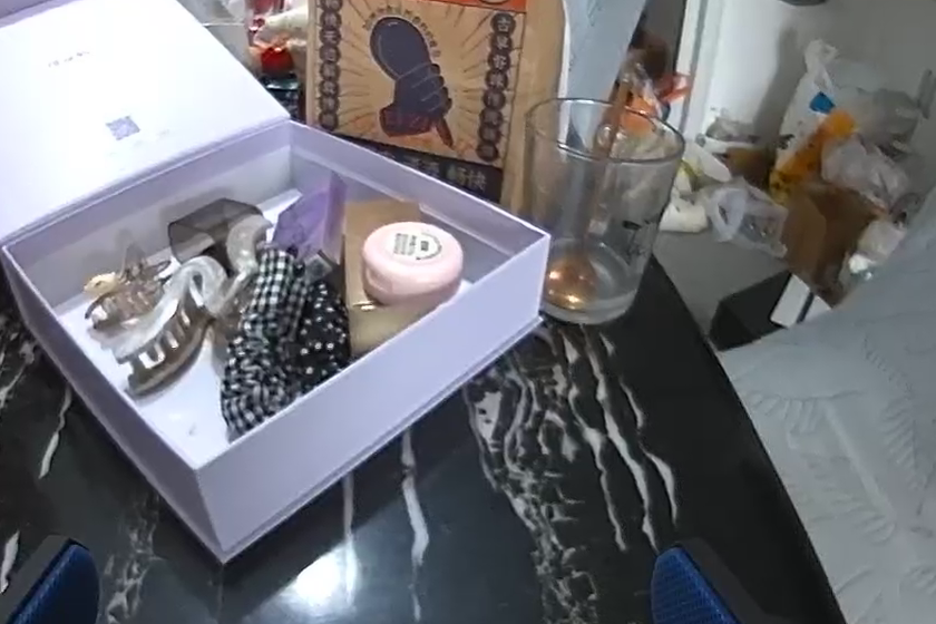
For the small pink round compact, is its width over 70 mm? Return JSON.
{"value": false}
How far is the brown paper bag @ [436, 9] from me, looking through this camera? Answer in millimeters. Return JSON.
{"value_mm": 381}
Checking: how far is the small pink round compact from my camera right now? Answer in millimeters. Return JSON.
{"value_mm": 322}
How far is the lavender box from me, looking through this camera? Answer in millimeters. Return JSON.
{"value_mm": 421}
